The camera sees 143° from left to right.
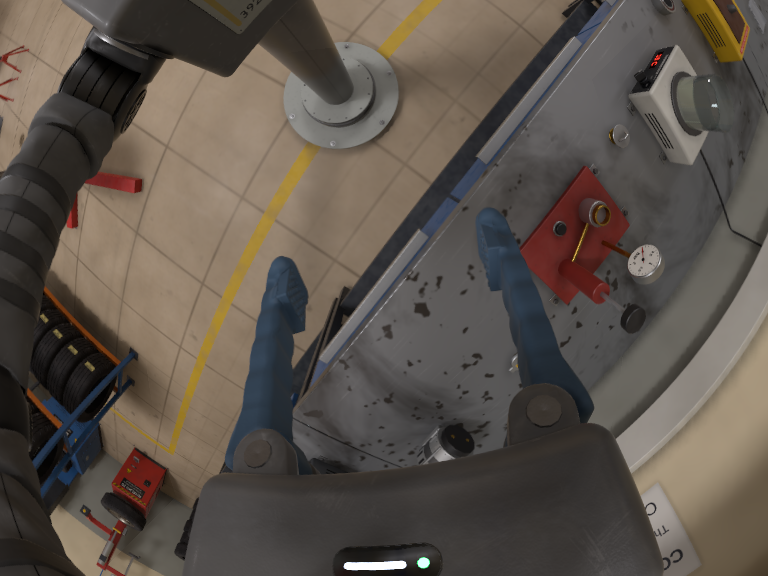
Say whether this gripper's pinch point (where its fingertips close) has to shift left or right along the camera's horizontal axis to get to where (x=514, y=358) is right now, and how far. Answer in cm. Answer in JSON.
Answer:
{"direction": "right", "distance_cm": 31.7}

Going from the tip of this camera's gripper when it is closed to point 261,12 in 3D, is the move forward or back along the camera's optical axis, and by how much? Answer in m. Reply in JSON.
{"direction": "forward", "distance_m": 0.104}

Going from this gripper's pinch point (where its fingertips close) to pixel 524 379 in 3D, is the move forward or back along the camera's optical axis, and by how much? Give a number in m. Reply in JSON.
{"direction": "back", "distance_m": 0.087}

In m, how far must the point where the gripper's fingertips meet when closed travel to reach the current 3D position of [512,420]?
0.125

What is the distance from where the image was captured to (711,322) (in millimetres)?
486

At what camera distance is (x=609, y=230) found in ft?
1.873

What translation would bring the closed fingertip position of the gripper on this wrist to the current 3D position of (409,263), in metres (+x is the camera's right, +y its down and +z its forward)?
(0.056, -0.037, 0.519)

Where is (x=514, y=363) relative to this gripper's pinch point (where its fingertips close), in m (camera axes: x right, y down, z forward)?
(0.320, 0.205, 0.522)

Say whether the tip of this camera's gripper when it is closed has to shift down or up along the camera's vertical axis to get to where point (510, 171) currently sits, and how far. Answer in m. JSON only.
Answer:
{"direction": "up", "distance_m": 0.213}

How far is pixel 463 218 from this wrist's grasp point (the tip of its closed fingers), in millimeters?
458

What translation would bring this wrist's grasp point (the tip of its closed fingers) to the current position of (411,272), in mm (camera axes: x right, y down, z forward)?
(55, -14, 461)

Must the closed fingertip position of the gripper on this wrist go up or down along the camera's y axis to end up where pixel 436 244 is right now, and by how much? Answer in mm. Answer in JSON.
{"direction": "up", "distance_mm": 69}

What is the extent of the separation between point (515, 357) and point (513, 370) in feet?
0.131

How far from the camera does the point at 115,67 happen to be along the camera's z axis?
18.4 centimetres

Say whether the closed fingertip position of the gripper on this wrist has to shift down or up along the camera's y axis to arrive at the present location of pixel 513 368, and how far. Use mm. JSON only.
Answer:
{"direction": "down", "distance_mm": 219}

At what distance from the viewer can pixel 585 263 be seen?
60.4 cm

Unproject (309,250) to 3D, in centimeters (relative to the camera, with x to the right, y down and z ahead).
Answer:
(-38.5, -19.4, 155.2)

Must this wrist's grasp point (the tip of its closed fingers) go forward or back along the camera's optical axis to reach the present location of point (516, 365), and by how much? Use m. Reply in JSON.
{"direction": "forward", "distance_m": 0.525}
